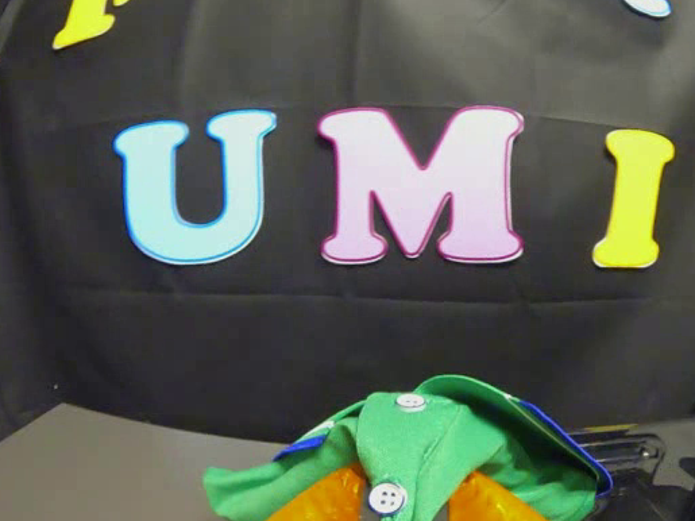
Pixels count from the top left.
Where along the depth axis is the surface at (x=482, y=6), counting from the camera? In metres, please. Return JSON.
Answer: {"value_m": 0.687}
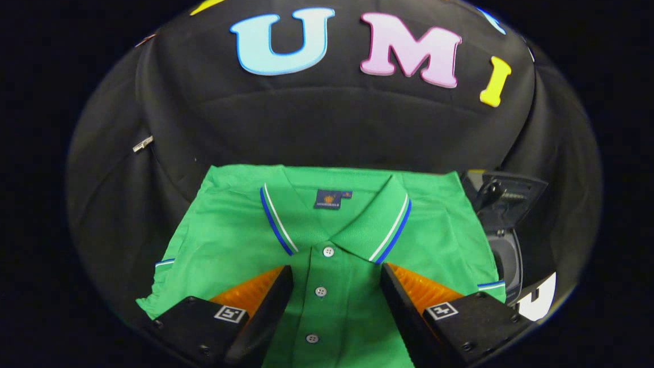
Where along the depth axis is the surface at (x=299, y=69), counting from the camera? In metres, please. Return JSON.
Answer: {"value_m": 0.471}
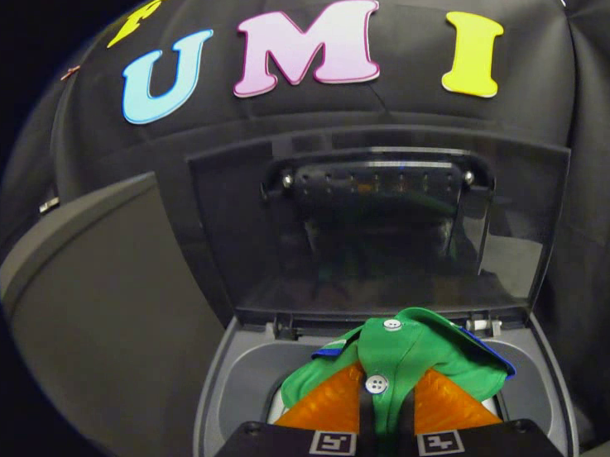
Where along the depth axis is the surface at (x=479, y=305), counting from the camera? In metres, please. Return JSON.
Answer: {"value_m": 0.272}
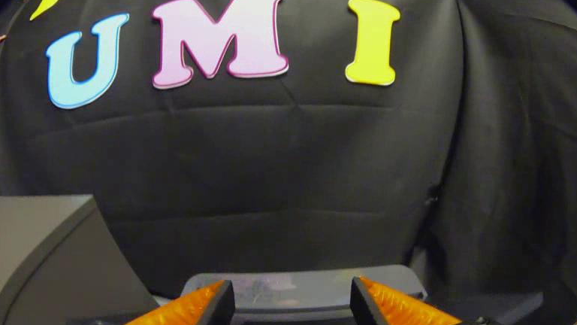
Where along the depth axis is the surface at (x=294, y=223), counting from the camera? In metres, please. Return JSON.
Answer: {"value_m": 0.732}
